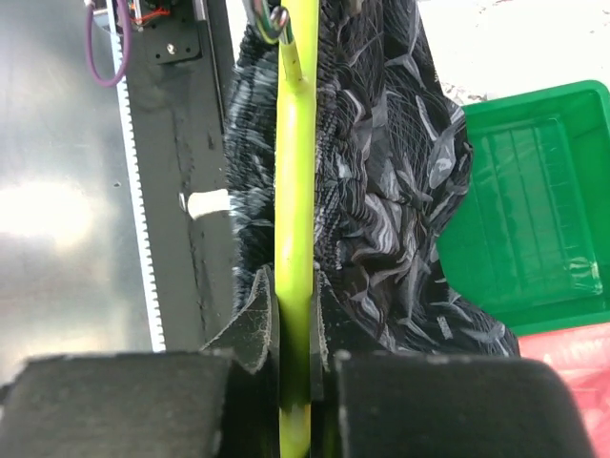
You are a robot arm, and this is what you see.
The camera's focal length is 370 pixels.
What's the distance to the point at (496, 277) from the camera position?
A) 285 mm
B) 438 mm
B)
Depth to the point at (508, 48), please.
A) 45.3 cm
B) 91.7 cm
A)
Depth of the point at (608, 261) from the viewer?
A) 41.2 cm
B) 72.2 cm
A)
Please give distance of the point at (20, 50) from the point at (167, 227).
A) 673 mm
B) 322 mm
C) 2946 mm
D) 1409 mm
B)
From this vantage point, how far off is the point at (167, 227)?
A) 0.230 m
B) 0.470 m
B)
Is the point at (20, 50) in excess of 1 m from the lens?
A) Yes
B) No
B)
